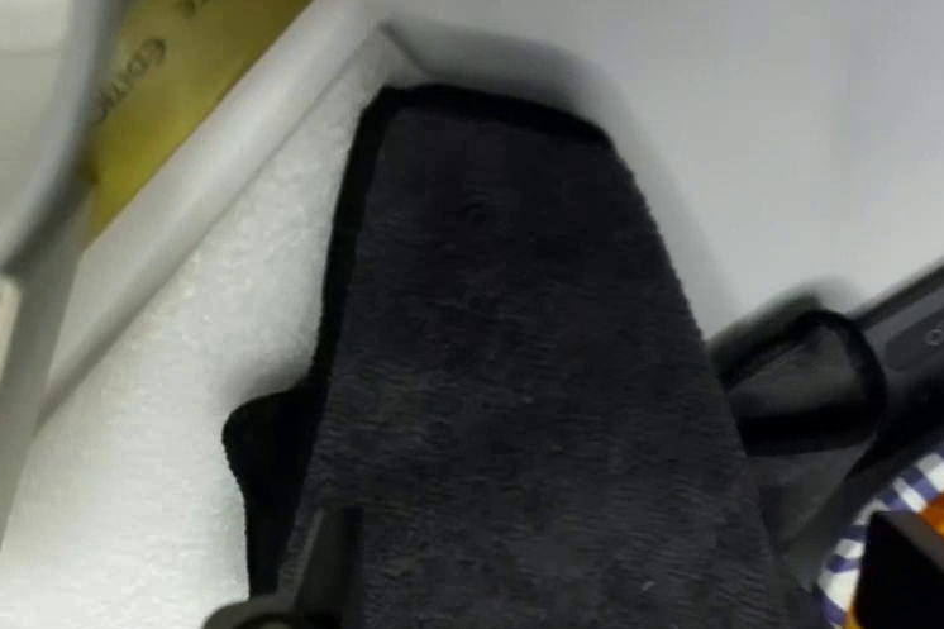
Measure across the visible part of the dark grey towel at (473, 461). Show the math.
Actual size ~ 12.5 cm
Endpoints: (250, 542), (713, 374)
Size in pixels = sqrt((713 - 250)**2 + (542 - 374)**2) = 493 px
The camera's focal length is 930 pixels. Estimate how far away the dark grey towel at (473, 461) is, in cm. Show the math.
Distance = focal length * actual size / size in pixels = 930 * 12.5 / 493 = 23.6 cm
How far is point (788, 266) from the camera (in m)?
0.257
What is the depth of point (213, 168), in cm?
21.5
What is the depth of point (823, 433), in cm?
25.6
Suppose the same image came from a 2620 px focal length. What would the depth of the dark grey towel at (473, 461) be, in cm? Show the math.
Distance = focal length * actual size / size in pixels = 2620 * 12.5 / 493 = 66.4 cm
